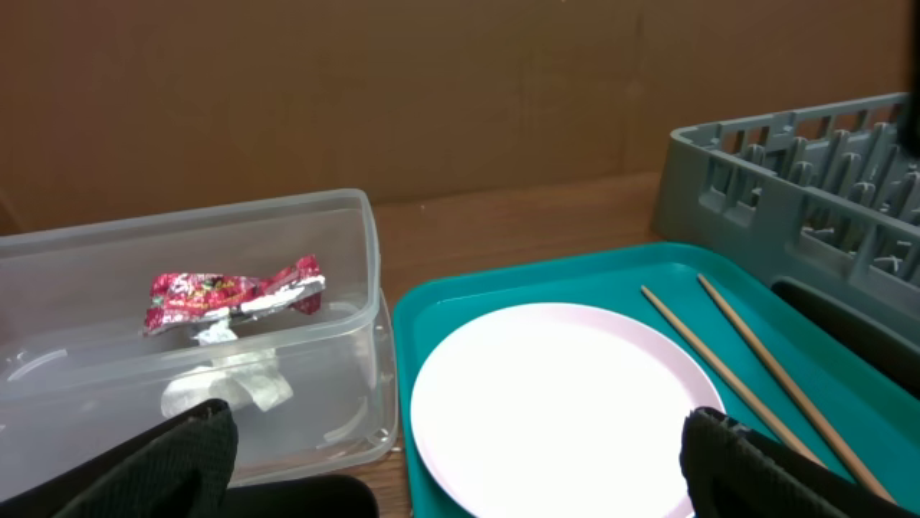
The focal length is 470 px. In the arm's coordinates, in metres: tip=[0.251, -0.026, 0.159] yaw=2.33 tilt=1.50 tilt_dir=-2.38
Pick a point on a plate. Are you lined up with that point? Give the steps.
Plate: at (557, 390)
Where the gripper would land if lowered straight down: below the picture
Gap right in the picture ≈ 0.057 m
Gap up in the picture ≈ 0.160 m
Picture right, in the arm's axes = (cos(yaw), sin(yaw)) = (cos(2.33), sin(2.33)) = (-0.688, 0.725)
Picture up, in the arm's axes = (-sin(yaw), cos(yaw)) = (-0.725, -0.688)
Move = gap right * picture right + gap up * picture up = 0.057 * (-0.688, 0.725) + 0.160 * (-0.725, -0.688) = (-0.155, -0.069) m
Target = tip + move = (0.251, -0.026) + (-0.155, -0.069) = (0.096, -0.095) m
Length of the move = sqrt((-0.155)^2 + (-0.069)^2) = 0.170 m
Lined up (within 0.02 m)? 0.170 >= 0.02, so no
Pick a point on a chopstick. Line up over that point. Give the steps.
Chopstick: at (848, 458)
Where the gripper would land if lowered straight down: below the picture
Gap right in the picture ≈ 0.208 m
Gap up in the picture ≈ 0.100 m
Picture right, in the arm's axes = (cos(yaw), sin(yaw)) = (cos(2.33), sin(2.33)) = (-0.688, 0.725)
Picture up, in the arm's axes = (-sin(yaw), cos(yaw)) = (-0.725, -0.688)
Move = gap right * picture right + gap up * picture up = 0.208 * (-0.688, 0.725) + 0.100 * (-0.725, -0.688) = (-0.216, 0.082) m
Target = tip + move = (0.251, -0.026) + (-0.216, 0.082) = (0.035, 0.056) m
Length of the move = sqrt((-0.216)^2 + 0.082^2) = 0.231 m
Lined up before moving (within 0.02 m)? 0.231 >= 0.02, so no
